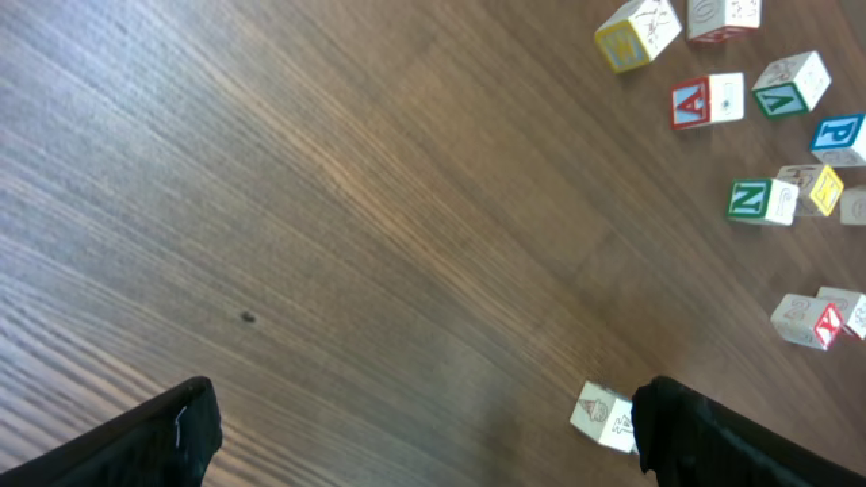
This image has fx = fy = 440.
If the pale wooden cube at (x=720, y=22) were moved farther out on its current side of the gripper, which way would it go in the image, left or right? Answer: right
Which side of the plain-faced cube at (x=807, y=318) would you tap to send it toward the middle of the picture, right or left? Answer: right
Say the pale wooden cube at (x=720, y=22) is blown rightward. Does it drift toward the middle or the edge of the image? Answer: the edge
